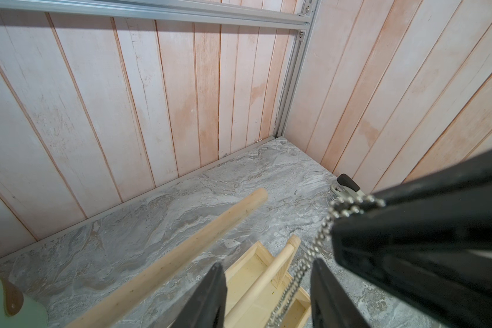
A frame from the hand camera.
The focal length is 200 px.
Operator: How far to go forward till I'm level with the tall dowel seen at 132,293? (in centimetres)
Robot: 2.5 centimetres forward.
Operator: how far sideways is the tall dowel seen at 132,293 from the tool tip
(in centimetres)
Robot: Estimate: 10.0 centimetres to the left.
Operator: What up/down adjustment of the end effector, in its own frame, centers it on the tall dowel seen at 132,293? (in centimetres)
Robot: You'd move 6.3 centimetres down.
